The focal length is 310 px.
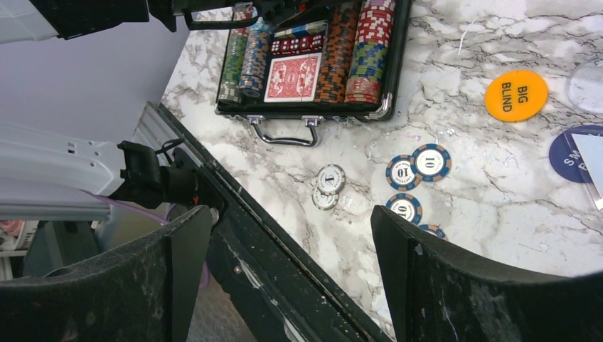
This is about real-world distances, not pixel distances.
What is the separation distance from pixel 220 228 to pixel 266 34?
31.0 centimetres

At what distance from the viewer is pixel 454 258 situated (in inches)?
3.20

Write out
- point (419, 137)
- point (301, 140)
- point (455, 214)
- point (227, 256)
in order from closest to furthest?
point (455, 214) → point (419, 137) → point (301, 140) → point (227, 256)

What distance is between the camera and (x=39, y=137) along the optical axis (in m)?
0.353

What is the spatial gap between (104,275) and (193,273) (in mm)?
56

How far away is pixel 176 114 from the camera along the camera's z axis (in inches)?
25.24

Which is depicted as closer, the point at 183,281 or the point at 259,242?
the point at 183,281

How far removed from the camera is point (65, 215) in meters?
0.684

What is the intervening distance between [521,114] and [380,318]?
24.6cm

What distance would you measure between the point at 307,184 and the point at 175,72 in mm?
442

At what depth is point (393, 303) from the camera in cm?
11.5

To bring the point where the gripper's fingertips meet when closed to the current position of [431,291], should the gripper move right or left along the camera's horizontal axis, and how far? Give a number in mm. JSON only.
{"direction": "right", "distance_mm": 39}

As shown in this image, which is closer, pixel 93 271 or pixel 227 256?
pixel 93 271

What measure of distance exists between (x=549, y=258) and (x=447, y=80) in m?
0.190

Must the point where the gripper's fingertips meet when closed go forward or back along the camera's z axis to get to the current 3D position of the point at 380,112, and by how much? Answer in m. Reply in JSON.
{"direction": "forward", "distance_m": 0.181}

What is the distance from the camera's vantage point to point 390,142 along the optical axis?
0.354 metres

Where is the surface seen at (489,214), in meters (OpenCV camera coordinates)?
(0.174, 0.038, 0.286)

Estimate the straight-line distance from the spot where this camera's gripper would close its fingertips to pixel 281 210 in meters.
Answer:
0.291

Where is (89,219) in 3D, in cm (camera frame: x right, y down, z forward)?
(-51.1, 11.0, 73.2)

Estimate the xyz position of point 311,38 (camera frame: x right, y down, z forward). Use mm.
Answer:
(11, -181, 413)

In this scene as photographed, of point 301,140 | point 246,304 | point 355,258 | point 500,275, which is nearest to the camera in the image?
point 500,275

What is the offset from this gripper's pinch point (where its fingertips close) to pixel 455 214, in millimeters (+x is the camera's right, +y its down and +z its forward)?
(156, 22, 154)

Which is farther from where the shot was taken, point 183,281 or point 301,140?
point 301,140

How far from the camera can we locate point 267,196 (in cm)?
45.7

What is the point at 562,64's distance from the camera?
26.7 centimetres

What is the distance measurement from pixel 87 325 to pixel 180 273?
48 millimetres

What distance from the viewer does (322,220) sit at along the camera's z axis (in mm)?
394
